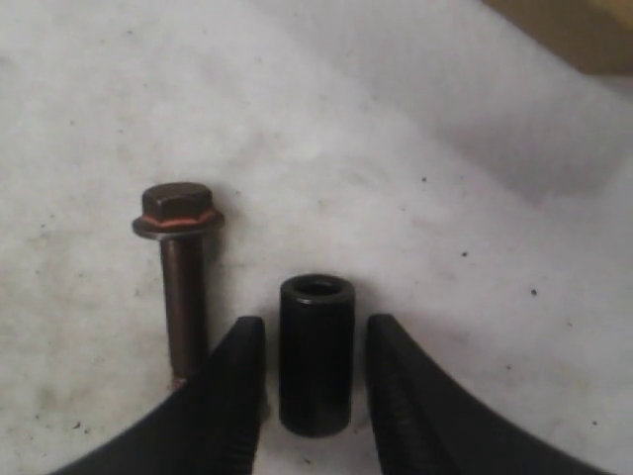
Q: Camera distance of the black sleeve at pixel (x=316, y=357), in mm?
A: 111
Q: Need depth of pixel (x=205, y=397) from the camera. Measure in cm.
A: 8.0
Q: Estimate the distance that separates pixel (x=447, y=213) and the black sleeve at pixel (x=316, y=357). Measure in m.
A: 0.046
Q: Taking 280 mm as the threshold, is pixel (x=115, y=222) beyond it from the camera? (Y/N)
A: N
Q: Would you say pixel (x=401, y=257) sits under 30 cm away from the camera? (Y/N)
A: Y
